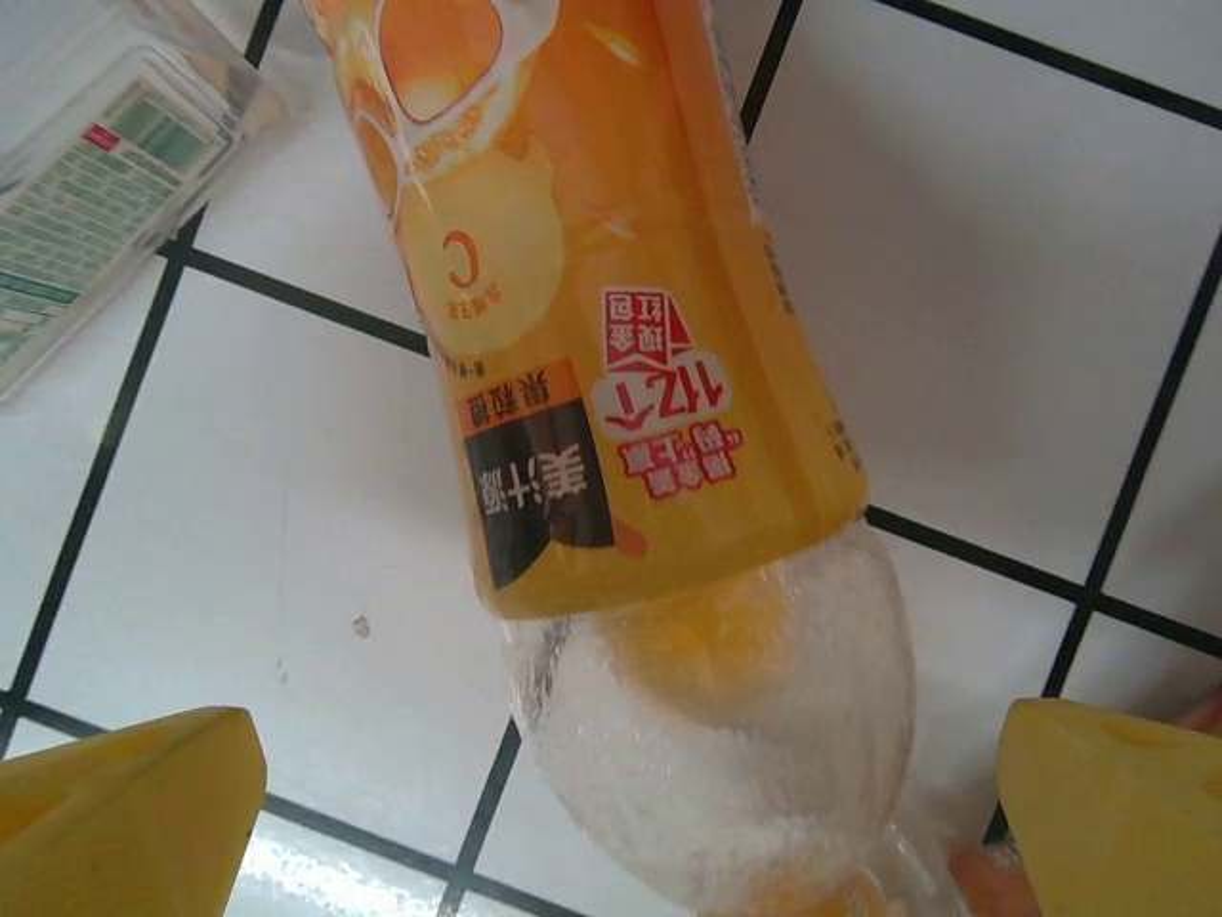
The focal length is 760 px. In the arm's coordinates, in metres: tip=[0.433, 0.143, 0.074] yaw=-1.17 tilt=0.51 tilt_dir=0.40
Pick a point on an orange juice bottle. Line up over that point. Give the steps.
Orange juice bottle: pixel (611, 325)
Where the gripper would land: (626, 729)
Gap right in the image ≈ -0.001 m
Gap up in the image ≈ 0.052 m
Image right, in the arm's axes = (cos(yaw), sin(yaw)) = (cos(-1.17), sin(-1.17)) = (0.390, -0.921)
Image up, in the arm's axes = (-sin(yaw), cos(yaw)) = (0.921, 0.390)
Move = gap right * image right + gap up * image up = -0.001 * (0.390, -0.921) + 0.052 * (0.921, 0.390) = (0.048, 0.021) m
Goal = tip + move = (0.433, 0.143) + (0.048, 0.021) = (0.481, 0.164) m
Length of the move = sqrt(0.048^2 + 0.021^2) = 0.052 m
Lined up before moving (within 0.02 m)? 0.052 >= 0.02, so no
